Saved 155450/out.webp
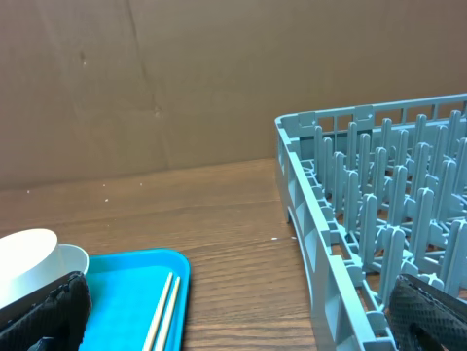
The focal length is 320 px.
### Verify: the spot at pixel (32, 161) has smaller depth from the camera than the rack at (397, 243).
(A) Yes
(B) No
(B)

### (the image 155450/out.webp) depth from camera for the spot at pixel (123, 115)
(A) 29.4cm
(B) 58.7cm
(B)

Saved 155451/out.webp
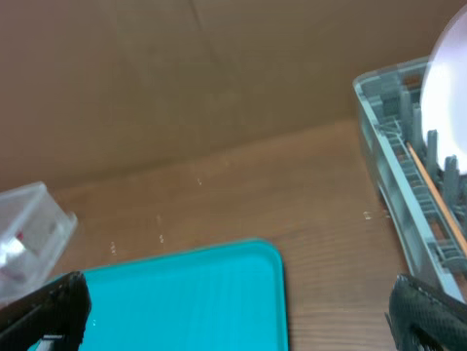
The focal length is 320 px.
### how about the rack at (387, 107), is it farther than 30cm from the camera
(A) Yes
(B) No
(A)

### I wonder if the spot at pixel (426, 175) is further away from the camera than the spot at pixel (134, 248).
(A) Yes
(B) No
(B)

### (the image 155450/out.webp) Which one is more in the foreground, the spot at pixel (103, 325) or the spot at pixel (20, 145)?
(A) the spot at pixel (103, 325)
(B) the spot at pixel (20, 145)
(A)

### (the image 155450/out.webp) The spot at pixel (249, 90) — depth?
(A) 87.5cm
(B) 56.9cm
(B)

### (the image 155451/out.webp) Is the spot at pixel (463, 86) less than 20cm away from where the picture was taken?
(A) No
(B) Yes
(A)

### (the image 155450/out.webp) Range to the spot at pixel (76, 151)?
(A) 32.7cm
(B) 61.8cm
(B)

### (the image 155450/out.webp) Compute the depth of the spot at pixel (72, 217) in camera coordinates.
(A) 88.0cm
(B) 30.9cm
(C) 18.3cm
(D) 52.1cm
(D)

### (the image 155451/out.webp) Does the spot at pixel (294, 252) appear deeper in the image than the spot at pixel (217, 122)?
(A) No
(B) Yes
(A)

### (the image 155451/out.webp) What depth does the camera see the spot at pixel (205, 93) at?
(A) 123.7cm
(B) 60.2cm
(B)

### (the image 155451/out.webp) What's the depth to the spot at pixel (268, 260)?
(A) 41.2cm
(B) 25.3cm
(A)

